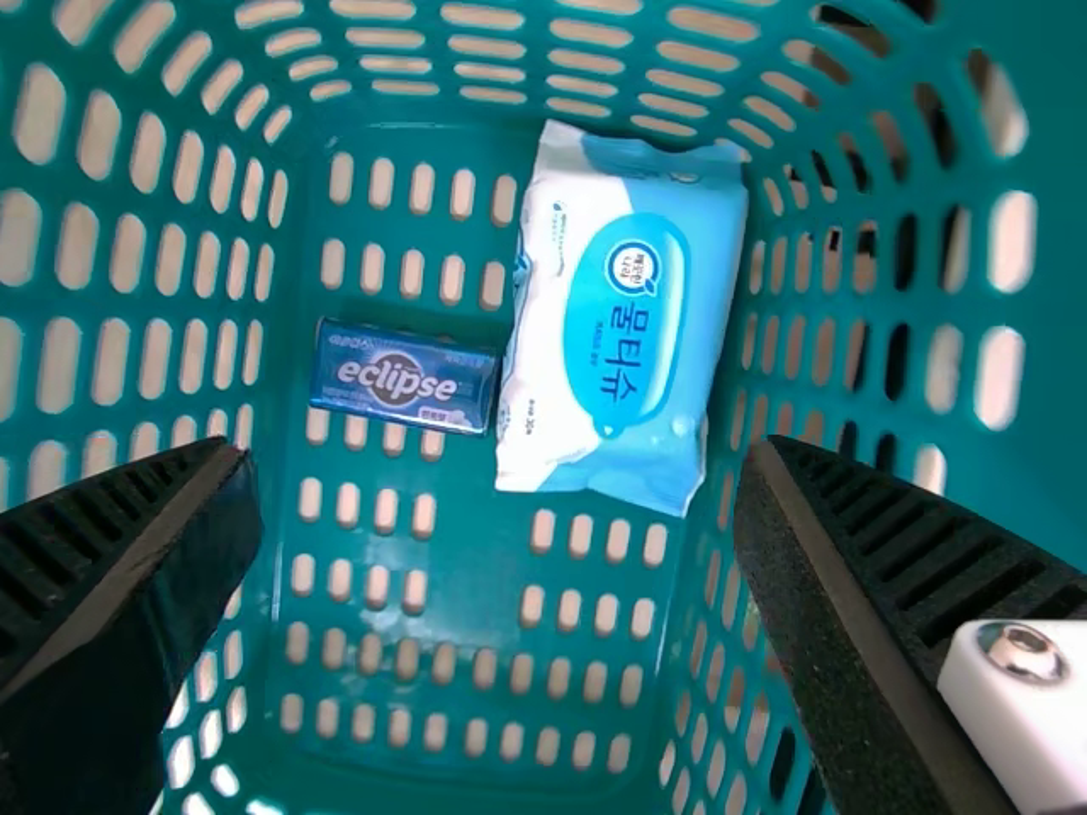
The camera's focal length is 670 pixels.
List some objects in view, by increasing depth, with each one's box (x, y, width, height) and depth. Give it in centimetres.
1. green plastic basket: [0, 0, 1087, 815]; 21.4 cm
2. blue wet wipes pack: [496, 122, 251, 394]; 24.9 cm
3. blue wet wipes pack: [309, 319, 189, 116]; 28.0 cm

